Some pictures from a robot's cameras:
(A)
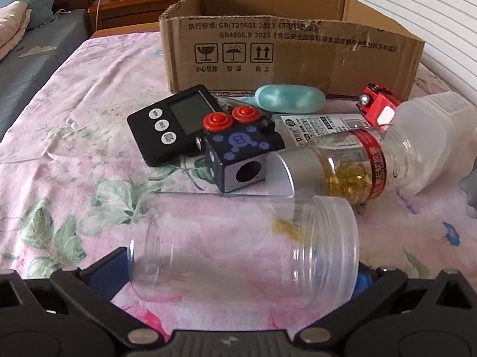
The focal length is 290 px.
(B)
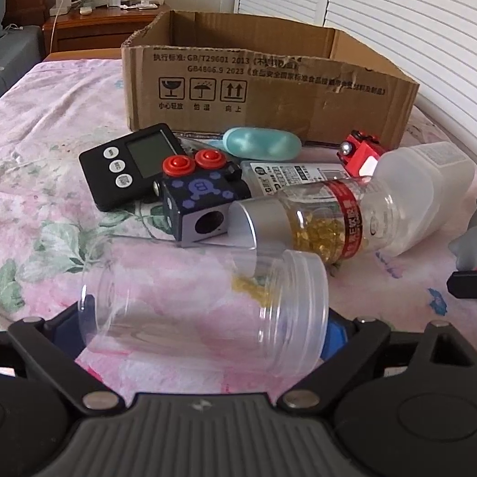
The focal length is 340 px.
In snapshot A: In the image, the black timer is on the left.
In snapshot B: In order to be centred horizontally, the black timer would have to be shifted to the right.
